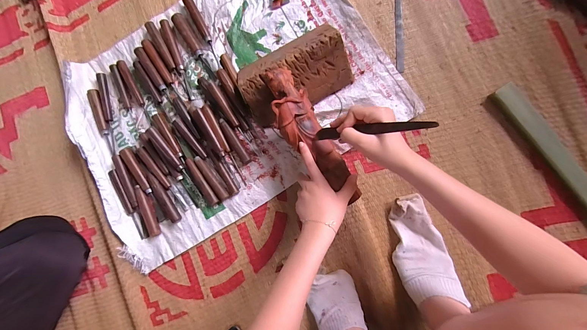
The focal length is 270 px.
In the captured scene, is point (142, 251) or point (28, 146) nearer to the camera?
point (142, 251)

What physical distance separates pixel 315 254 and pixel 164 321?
17.00 inches

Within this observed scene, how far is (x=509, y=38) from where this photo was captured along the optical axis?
500mm

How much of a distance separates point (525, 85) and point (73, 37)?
966 millimetres

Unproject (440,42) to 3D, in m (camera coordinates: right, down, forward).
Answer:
(0.281, -0.236, 0.518)

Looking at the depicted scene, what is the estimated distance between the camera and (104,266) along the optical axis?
602 mm

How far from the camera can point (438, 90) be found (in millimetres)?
517

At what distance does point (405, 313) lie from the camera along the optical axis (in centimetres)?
49.1

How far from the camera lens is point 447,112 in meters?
0.515

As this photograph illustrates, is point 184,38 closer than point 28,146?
Yes

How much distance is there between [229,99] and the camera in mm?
555

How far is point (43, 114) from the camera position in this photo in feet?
2.093

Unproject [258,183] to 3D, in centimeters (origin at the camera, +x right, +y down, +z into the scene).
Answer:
(-7.4, 3.8, 56.3)

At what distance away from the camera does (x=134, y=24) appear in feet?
2.008

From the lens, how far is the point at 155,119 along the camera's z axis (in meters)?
0.579

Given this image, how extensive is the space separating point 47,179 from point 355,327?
73.9 centimetres

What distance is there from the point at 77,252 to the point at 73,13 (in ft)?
1.812

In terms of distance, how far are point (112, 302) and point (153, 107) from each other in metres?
0.441

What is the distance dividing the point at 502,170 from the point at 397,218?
20.8cm

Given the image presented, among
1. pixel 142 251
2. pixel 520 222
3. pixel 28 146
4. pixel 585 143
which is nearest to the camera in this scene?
pixel 520 222

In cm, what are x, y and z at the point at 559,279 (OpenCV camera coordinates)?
(26.1, 11.2, 26.4)

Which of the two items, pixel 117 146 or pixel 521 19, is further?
pixel 117 146

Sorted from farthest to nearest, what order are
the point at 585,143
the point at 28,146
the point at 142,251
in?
the point at 28,146 → the point at 142,251 → the point at 585,143
